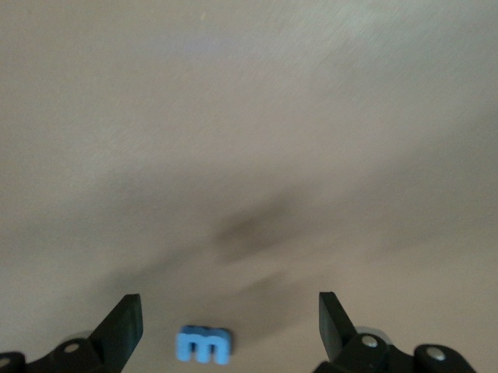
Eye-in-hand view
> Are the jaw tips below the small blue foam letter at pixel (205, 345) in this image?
no
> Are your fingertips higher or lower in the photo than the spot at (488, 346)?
higher
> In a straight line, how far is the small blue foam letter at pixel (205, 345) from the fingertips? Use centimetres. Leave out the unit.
7.1
